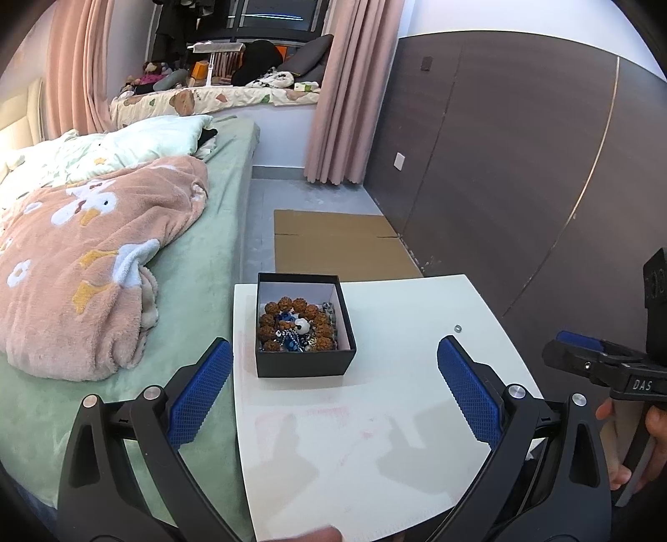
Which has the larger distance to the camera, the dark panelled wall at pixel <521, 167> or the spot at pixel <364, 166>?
the spot at pixel <364, 166>
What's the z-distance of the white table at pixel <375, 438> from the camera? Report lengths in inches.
9.5 inches
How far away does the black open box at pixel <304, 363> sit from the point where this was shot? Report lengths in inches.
10.4 inches
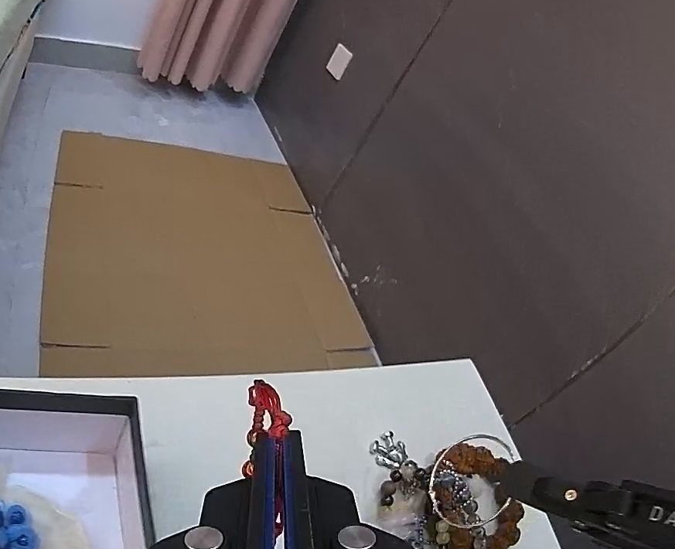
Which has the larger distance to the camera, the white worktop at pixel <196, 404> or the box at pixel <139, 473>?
the white worktop
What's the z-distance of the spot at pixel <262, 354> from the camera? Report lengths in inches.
35.9 inches
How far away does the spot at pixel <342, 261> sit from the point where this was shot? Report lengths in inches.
47.9 inches
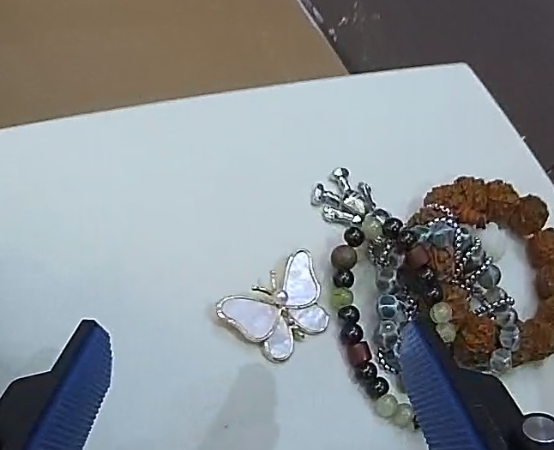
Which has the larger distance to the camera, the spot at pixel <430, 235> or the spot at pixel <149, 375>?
the spot at pixel <430, 235>
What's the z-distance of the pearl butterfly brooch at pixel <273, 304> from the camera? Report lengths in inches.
7.5 inches
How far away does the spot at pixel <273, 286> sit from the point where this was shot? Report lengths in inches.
7.7 inches
